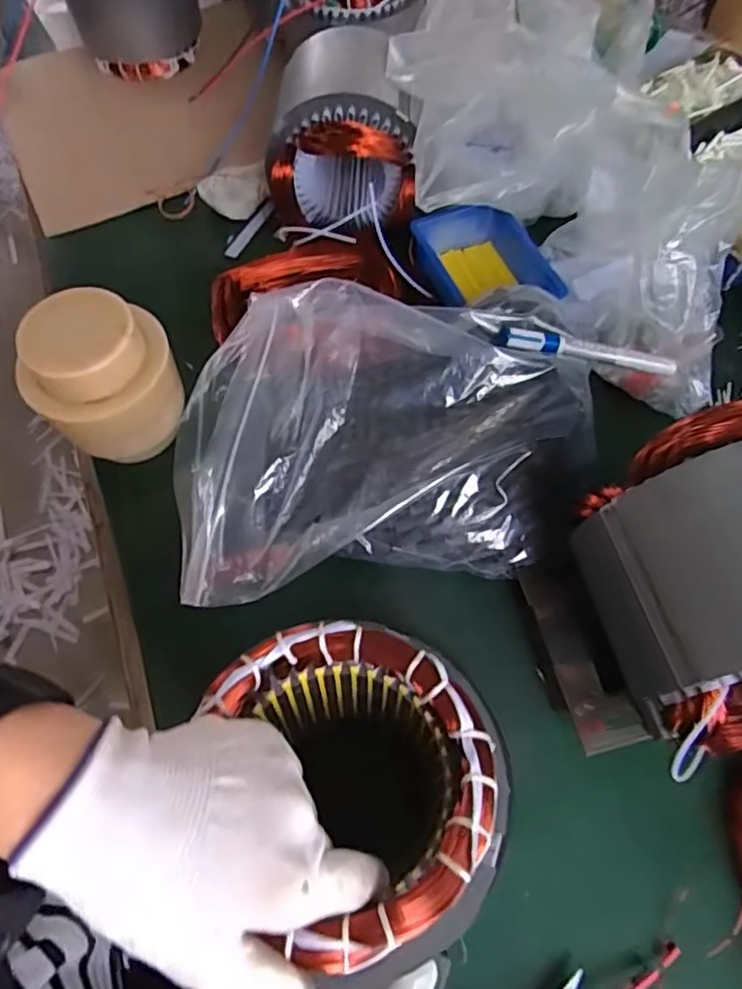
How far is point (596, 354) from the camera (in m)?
0.474
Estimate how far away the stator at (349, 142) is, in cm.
58.7
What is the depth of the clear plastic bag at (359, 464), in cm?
45.5
